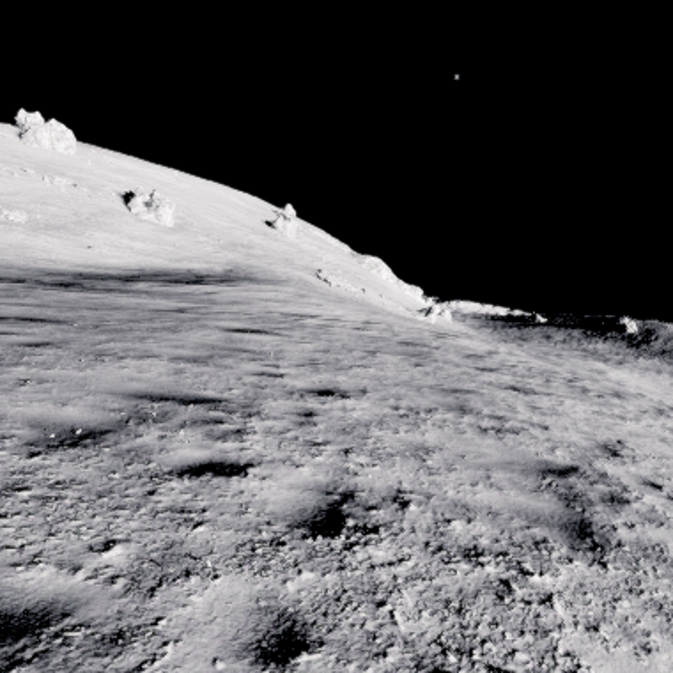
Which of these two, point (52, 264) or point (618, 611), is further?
point (52, 264)

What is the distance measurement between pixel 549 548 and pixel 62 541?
3.30 m

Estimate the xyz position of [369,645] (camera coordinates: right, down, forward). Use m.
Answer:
(0.15, 1.44, 2.64)

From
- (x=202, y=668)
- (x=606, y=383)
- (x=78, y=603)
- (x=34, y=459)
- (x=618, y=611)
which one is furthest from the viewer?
(x=606, y=383)

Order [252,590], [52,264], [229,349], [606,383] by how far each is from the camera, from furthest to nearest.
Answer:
[52,264], [606,383], [229,349], [252,590]

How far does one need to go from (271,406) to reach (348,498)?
8.12 feet

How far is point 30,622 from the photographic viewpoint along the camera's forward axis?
2.30m

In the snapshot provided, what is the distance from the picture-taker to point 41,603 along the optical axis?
243 cm

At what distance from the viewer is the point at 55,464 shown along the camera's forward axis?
3.85 metres

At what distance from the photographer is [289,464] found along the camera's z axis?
15.8ft

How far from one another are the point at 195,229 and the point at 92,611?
6546cm

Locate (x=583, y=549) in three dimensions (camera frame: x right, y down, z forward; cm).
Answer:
(183, 160, 431)

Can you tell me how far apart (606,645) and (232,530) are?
2162 millimetres

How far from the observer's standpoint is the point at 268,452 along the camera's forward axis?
502cm

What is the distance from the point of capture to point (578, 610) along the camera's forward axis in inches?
134

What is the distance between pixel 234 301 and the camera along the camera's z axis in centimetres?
2044

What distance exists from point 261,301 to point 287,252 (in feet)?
172

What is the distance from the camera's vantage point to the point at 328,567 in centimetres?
326

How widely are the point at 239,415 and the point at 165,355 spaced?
9.74ft

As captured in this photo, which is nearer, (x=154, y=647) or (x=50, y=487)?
(x=154, y=647)

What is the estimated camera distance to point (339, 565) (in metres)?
3.31

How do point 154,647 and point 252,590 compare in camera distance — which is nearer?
point 154,647

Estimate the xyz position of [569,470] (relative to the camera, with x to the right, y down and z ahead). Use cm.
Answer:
(261, 151, 650)
